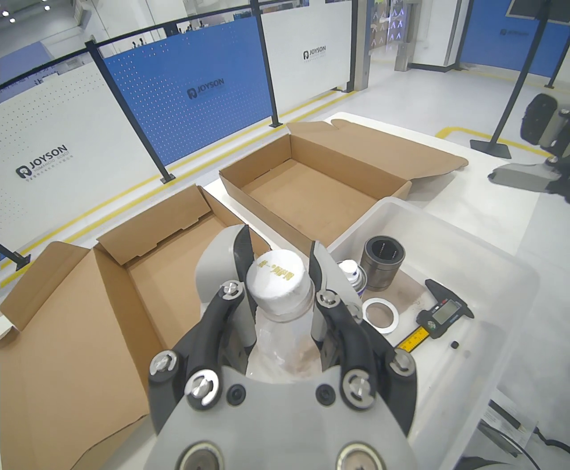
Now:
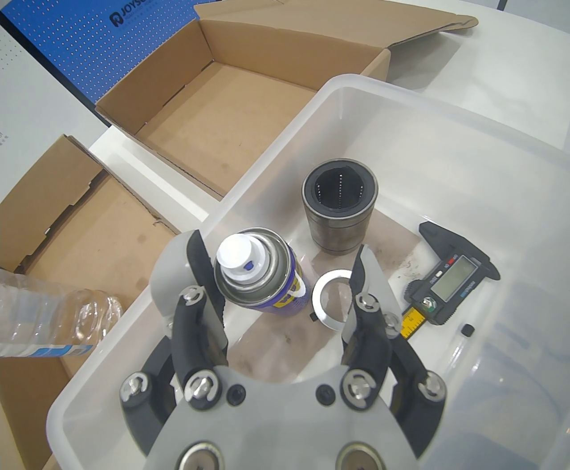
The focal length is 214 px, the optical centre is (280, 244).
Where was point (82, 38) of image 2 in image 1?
[163, 102]
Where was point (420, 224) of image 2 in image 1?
[426, 280]
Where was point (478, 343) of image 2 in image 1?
[461, 353]
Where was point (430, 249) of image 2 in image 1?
[431, 294]
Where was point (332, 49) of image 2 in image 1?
[376, 173]
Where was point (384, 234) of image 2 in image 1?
[404, 283]
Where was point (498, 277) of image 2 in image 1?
[472, 316]
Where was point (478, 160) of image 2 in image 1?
[456, 247]
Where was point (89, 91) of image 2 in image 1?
[155, 141]
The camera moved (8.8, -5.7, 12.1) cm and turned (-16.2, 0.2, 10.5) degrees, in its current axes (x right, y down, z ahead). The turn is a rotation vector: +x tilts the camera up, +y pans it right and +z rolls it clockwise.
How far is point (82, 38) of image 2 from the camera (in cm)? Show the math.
Match in image 1: (163, 102)
Lens distortion: too large to triangulate
Estimated depth ≈ 130.7 cm
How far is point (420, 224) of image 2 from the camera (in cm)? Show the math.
Match in image 1: (426, 280)
Lens distortion: small
With the camera's turn undone = (426, 280) rotated by (16.2, -0.2, -10.5) degrees = (425, 192)
Parallax in y = 192 − 224 = -32 px
Pixels from centre = 192 − 244 = -52 px
Depth = (focal length × move down − pixels from centre × move ahead) ÷ parallax = (214 × (-5.7) − (-52) × 12.1) ÷ (-32) = (-1219.8 − (-629.2)) ÷ (-32) = -590.6 ÷ (-32) = 18.5 cm
